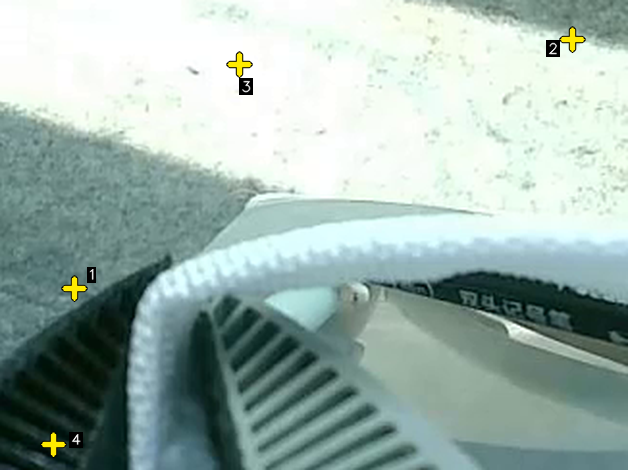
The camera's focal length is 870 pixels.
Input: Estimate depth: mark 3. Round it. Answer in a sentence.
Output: That's 31 centimetres.
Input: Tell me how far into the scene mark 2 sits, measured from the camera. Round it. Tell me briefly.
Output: 32 centimetres or so.
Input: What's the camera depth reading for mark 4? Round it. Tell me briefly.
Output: About 10 centimetres from the camera.
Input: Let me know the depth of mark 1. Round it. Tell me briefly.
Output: Maybe 28 centimetres.
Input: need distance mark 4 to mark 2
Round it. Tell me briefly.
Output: Roughly 27 centimetres in a straight line.
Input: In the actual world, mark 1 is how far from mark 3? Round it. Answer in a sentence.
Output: My estimate is 10 centimetres.
